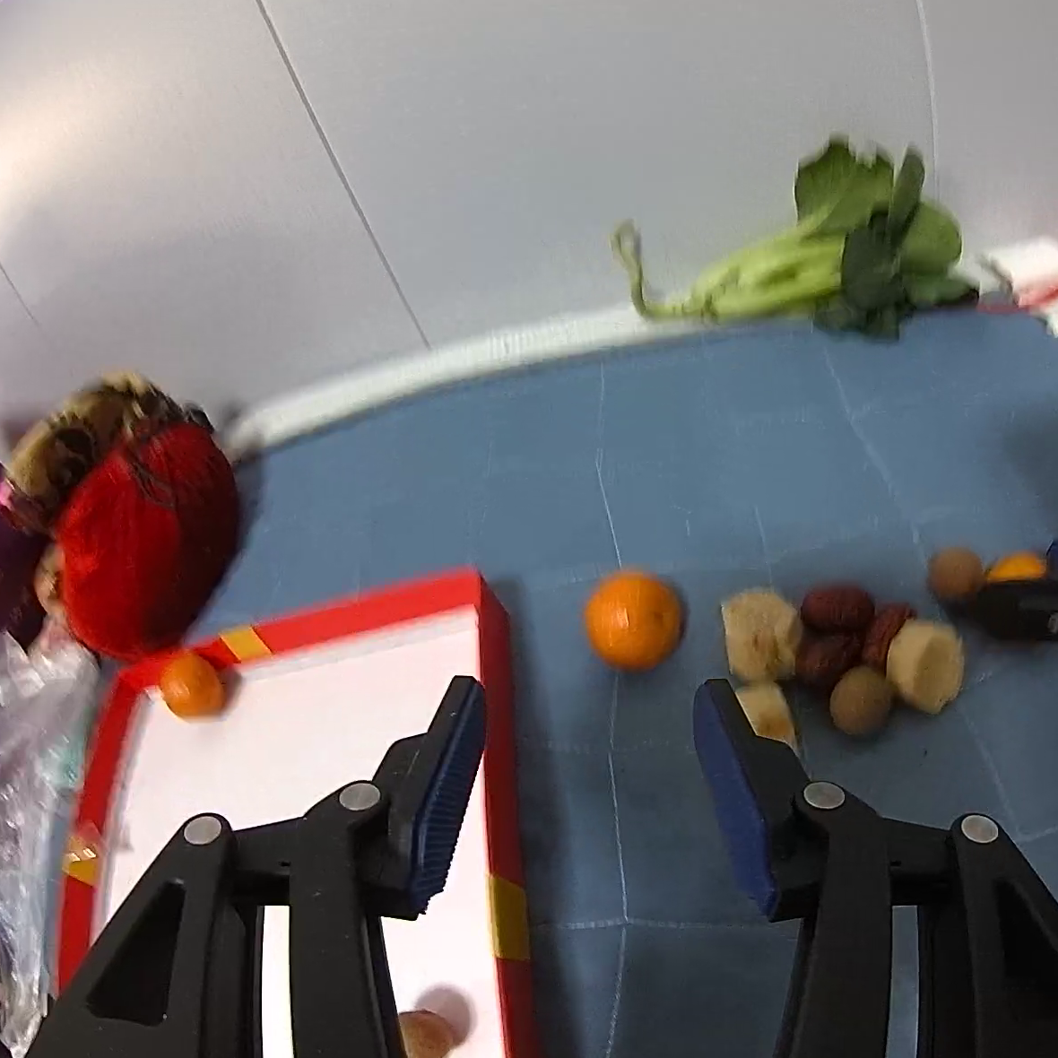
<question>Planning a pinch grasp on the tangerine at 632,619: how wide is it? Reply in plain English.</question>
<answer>It's about 0.036 m across.</answer>
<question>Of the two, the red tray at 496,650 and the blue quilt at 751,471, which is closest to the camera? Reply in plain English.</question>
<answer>The red tray is closer to the camera.</answer>
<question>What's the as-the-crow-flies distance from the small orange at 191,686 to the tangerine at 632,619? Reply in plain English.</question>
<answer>I get 0.220 m.</answer>
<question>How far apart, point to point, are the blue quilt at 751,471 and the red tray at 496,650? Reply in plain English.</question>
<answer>approx 0.137 m</answer>
